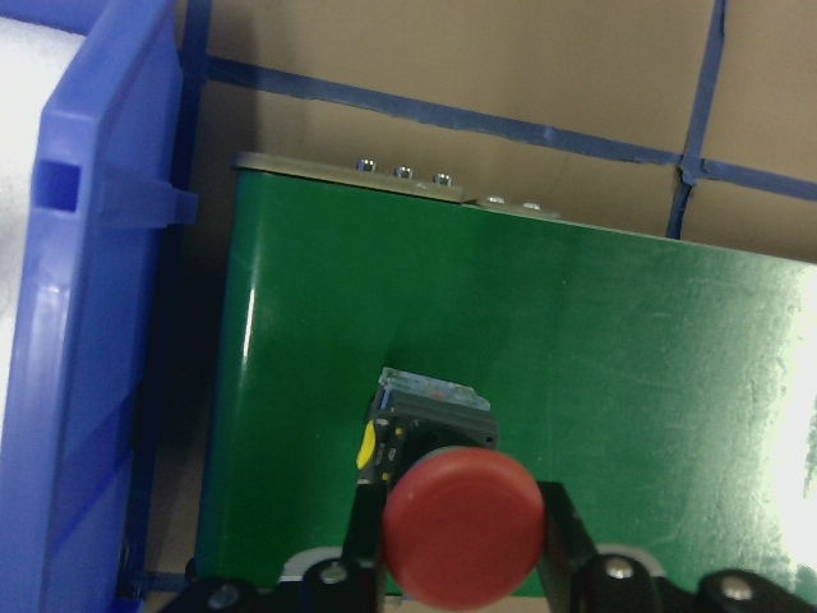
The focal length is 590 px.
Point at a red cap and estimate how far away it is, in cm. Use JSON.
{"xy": [464, 516], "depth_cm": 12.8}
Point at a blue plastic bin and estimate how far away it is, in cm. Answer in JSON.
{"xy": [104, 197], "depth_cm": 14.4}
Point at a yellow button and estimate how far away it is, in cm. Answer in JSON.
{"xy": [370, 439], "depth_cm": 16.5}
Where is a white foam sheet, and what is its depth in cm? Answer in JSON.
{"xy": [35, 51], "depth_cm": 22.4}
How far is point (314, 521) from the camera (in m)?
0.213
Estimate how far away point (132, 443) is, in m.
0.259
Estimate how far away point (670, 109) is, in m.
0.294
